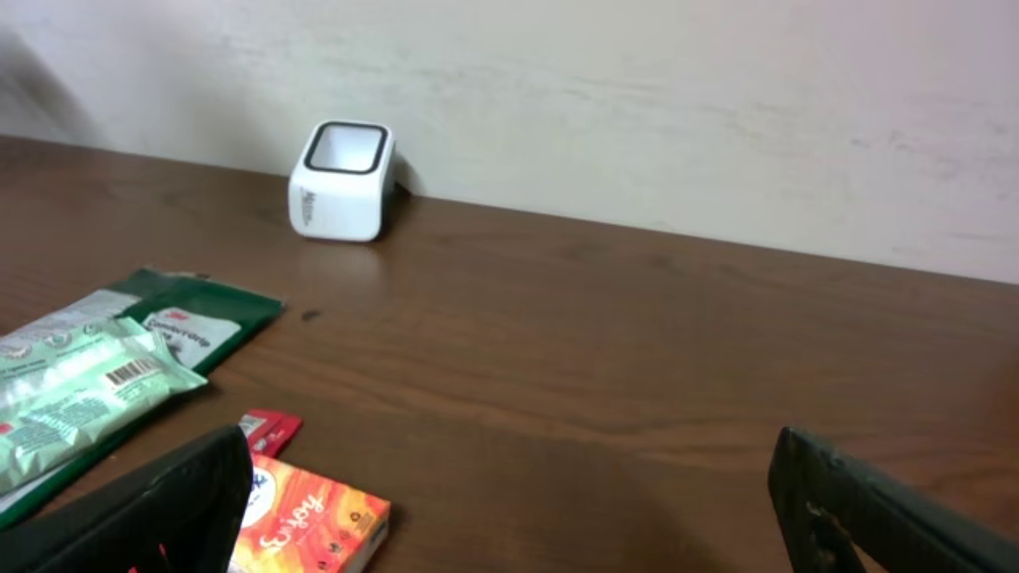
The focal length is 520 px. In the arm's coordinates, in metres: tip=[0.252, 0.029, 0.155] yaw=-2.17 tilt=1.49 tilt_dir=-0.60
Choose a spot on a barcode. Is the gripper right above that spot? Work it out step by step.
Barcode: at (139, 366)
Spot straight below the gripper: below the picture
Error right in the picture: about -0.202 m
Error up in the picture: about 0.163 m
Picture right, in the arm's axes = (cos(yaw), sin(yaw)) = (cos(-2.17), sin(-2.17)) = (-0.564, -0.826)
Picture up, in the arm's axes = (-sin(yaw), cos(yaw)) = (0.826, -0.564)
Move = error right * picture right + error up * picture up = -0.202 * (-0.564, -0.826) + 0.163 * (0.826, -0.564) = (0.249, 0.075) m
Target = tip + move = (0.252, 0.029) + (0.249, 0.075) = (0.501, 0.104) m
Distance to move = sqrt(0.249^2 + 0.075^2) = 0.260 m
Lined up (within 0.02 m)? 0.260 >= 0.02, so no
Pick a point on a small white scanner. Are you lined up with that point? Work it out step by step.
Small white scanner: at (341, 177)
Spot straight below the gripper: below the picture
Error right in the picture: about -0.151 m
Error up in the picture: about 0.402 m
Picture right, in the arm's axes = (cos(yaw), sin(yaw)) = (cos(-2.17), sin(-2.17)) = (-0.564, -0.826)
Picture up, in the arm's axes = (-sin(yaw), cos(yaw)) = (0.826, -0.564)
Move = error right * picture right + error up * picture up = -0.151 * (-0.564, -0.826) + 0.402 * (0.826, -0.564) = (0.417, -0.102) m
Target = tip + move = (0.252, 0.029) + (0.417, -0.102) = (0.669, -0.073) m
Distance to move = sqrt(0.417^2 + (-0.102)^2) = 0.429 m
Lined up (within 0.02 m)? 0.429 >= 0.02, so no
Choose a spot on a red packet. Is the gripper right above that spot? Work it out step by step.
Red packet: at (271, 427)
Spot straight below the gripper: below the picture
Error right in the picture: about -0.126 m
Error up in the picture: about 0.151 m
Picture right, in the arm's axes = (cos(yaw), sin(yaw)) = (cos(-2.17), sin(-2.17)) = (-0.564, -0.826)
Picture up, in the arm's axes = (-sin(yaw), cos(yaw)) = (0.826, -0.564)
Move = error right * picture right + error up * picture up = -0.126 * (-0.564, -0.826) + 0.151 * (0.826, -0.564) = (0.196, 0.019) m
Target = tip + move = (0.252, 0.029) + (0.196, 0.019) = (0.448, 0.048) m
Distance to move = sqrt(0.196^2 + 0.019^2) = 0.197 m
Lined up (within 0.02 m)? 0.197 >= 0.02, so no
